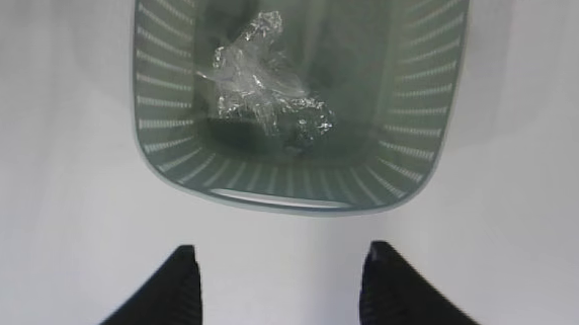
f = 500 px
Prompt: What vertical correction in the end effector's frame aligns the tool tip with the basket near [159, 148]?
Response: 2.8 centimeters down

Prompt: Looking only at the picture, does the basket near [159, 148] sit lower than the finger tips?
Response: no

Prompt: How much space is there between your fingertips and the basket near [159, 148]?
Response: 14.7 centimeters

